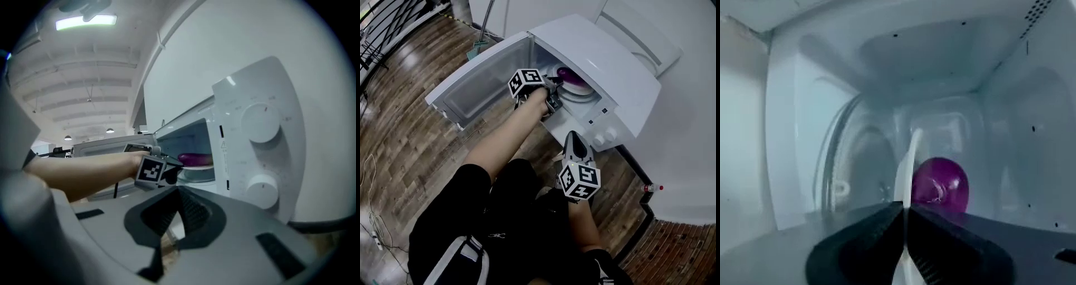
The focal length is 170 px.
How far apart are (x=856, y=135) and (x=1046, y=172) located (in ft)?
0.692

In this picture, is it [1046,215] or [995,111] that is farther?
[995,111]

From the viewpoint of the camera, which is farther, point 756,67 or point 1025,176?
point 1025,176

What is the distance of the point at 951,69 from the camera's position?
19.7cm

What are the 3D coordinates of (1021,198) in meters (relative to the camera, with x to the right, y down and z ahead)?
(0.179, 0.086, 0.210)

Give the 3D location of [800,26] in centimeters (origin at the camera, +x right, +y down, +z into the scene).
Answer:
(-6.5, -7.5, 8.6)

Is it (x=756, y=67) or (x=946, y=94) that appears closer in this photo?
(x=756, y=67)

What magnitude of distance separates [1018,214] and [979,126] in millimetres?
166

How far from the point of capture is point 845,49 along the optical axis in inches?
4.62

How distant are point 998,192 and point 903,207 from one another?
25.3cm

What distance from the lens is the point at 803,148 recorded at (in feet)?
0.323

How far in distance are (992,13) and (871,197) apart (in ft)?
0.639

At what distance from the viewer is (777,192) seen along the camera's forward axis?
3.68 inches

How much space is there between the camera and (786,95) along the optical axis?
0.094m

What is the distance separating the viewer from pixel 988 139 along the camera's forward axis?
28.8cm

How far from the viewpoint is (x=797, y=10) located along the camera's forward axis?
7.4 cm

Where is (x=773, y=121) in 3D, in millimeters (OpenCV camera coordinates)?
(-80, -12, 94)

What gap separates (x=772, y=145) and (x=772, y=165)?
0.013 metres

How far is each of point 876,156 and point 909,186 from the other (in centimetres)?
10.5

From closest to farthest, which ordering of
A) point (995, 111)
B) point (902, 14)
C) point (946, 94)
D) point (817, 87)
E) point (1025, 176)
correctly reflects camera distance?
point (902, 14), point (817, 87), point (1025, 176), point (995, 111), point (946, 94)

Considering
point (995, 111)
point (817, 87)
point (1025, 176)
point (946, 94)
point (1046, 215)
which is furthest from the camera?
point (946, 94)

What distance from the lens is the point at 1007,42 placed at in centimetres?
12.6

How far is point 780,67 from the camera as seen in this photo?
92 mm
